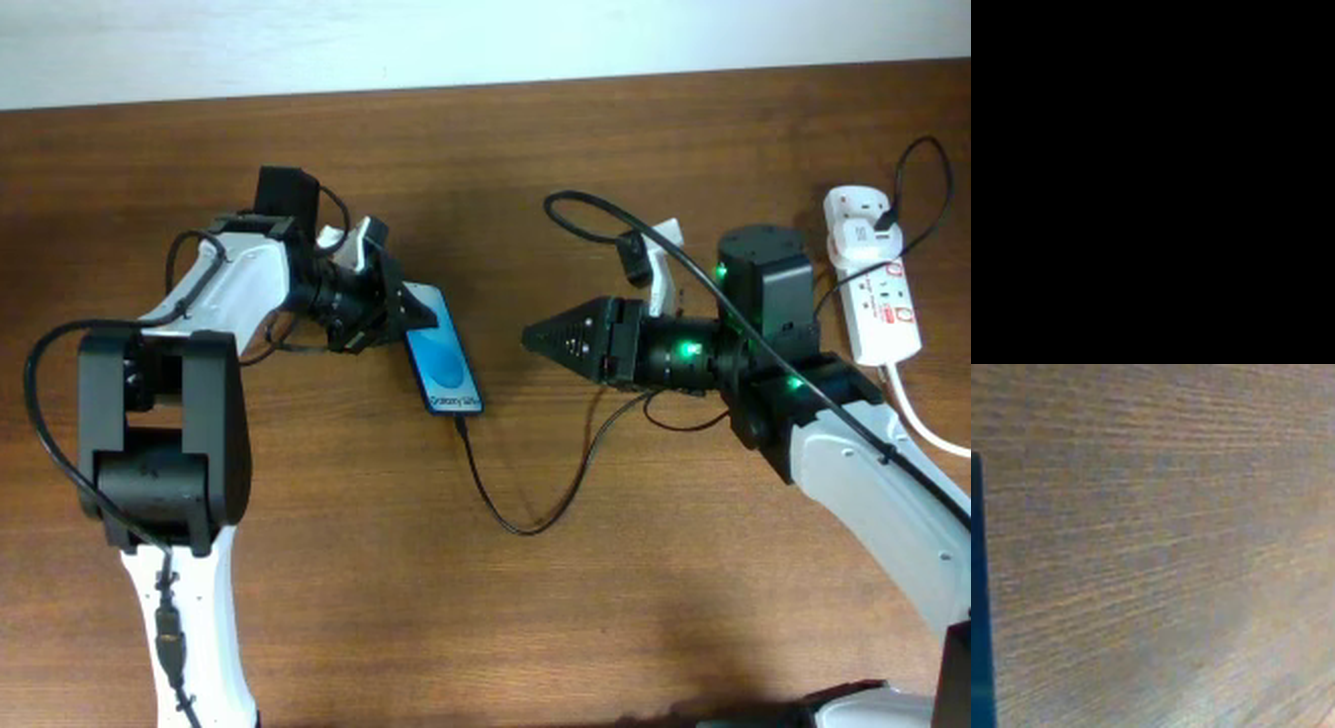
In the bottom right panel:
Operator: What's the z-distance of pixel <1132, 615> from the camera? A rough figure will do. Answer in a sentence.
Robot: The estimated depth of pixel <1132, 615> from the camera is 7 in.
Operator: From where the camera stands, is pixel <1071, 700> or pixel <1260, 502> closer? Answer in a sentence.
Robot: Weighing pixel <1071, 700> against pixel <1260, 502> for camera distance, the nearer is pixel <1071, 700>.
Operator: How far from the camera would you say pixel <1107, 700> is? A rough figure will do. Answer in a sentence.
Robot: The camera sees pixel <1107, 700> at a depth of 7 in.
